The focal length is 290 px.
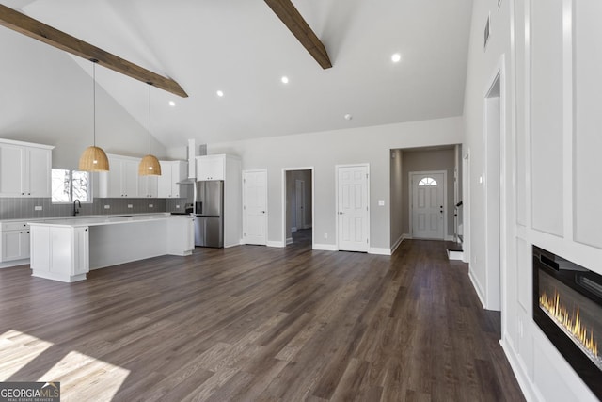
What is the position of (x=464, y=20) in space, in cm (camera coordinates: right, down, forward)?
(239, -265, 429)

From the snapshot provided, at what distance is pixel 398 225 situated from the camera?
789cm

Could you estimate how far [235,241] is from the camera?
7961 mm

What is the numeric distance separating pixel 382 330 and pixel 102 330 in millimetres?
2677

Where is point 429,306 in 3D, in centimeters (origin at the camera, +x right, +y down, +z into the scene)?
(149, 123, 341)

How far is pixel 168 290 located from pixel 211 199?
3916mm

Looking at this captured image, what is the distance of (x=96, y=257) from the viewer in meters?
5.16

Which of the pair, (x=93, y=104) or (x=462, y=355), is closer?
(x=462, y=355)

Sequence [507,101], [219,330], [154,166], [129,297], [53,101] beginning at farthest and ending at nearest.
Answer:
[53,101] → [154,166] → [129,297] → [219,330] → [507,101]

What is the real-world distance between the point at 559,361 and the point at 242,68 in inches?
240

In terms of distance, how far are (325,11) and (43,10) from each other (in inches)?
213

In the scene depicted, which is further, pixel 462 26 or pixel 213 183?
pixel 213 183

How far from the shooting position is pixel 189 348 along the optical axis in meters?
2.47

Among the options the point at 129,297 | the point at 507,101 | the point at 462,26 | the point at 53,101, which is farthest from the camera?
the point at 53,101

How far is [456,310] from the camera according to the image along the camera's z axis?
3.29 meters

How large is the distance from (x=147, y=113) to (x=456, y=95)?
7.75m

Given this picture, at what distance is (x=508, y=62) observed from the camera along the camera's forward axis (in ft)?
7.66

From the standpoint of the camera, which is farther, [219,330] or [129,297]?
[129,297]

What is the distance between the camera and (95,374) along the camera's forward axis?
210 centimetres

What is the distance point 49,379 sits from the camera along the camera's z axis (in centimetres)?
204

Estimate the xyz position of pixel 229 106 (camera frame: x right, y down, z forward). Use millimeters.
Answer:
(-1735, -2268, 7062)

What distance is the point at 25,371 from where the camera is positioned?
2.14 metres

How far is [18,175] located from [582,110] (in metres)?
8.29
